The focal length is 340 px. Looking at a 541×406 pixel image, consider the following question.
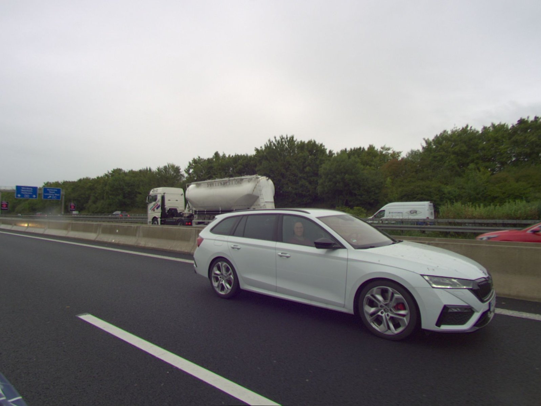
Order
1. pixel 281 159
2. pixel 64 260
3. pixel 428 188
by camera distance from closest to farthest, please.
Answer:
pixel 64 260 < pixel 428 188 < pixel 281 159

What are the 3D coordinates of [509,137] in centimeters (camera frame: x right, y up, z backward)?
(3018, 807, -4418)

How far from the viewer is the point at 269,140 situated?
59403mm

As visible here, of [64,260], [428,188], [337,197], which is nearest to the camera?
[64,260]

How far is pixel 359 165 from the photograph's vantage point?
149ft

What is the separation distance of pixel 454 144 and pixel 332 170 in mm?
16477

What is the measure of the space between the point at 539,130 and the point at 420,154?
43.1ft

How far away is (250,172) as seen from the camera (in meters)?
64.6

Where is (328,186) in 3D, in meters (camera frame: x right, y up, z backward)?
(7.87, 2.19, -46.56)

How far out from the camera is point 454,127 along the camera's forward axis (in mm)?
47588

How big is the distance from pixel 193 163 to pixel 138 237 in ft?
216

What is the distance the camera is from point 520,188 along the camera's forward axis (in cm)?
3584

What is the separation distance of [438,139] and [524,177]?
12418mm

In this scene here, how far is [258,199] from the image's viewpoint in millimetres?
20751

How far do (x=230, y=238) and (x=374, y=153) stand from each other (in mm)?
53196

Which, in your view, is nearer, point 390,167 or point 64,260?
point 64,260

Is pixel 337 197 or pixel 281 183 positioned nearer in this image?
pixel 281 183

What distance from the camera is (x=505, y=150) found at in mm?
41268

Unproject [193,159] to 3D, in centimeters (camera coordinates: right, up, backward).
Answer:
(-1805, 998, -7855)

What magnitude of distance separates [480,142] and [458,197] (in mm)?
10183

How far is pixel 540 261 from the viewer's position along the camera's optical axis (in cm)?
550

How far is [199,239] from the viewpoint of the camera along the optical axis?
19.2 feet

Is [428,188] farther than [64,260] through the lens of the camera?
Yes
